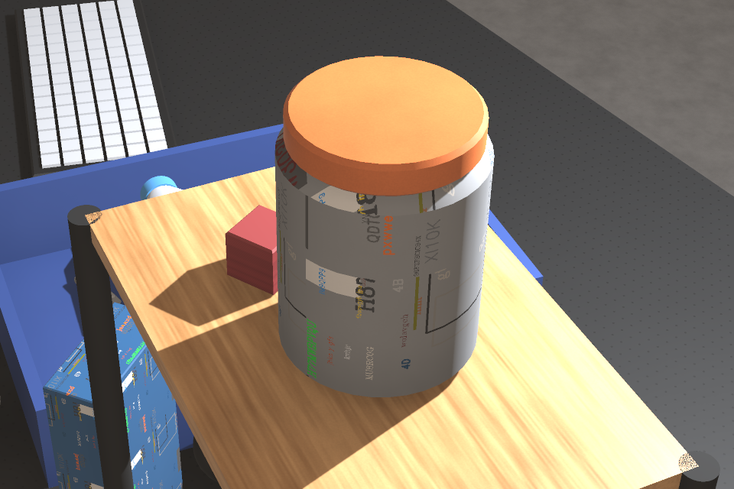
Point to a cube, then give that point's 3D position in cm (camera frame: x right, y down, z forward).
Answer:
[254,250], at (-5.1, 0.3, 65.2)

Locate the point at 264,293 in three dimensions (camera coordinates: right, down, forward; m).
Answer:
(-0.047, 0.023, 0.664)

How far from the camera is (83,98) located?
135.4cm

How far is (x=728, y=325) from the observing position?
114.9cm

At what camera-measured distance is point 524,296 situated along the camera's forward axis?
66.6 cm

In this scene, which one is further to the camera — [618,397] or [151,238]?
[151,238]

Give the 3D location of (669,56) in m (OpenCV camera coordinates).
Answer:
(0.631, -0.392, 3.017)

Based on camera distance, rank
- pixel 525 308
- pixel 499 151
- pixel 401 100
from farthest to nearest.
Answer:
pixel 499 151 > pixel 525 308 > pixel 401 100

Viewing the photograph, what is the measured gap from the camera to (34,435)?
1017mm

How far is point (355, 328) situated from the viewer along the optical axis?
582 mm

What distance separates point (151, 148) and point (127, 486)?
526mm

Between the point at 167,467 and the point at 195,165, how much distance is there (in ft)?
1.077

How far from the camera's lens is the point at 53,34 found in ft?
4.739

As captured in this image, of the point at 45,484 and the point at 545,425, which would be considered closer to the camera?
the point at 545,425

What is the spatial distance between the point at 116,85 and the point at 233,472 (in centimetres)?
85.3

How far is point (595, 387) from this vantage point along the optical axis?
2.034 ft

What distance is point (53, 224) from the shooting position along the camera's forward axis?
1.181 m

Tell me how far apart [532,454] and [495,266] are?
12.1 centimetres
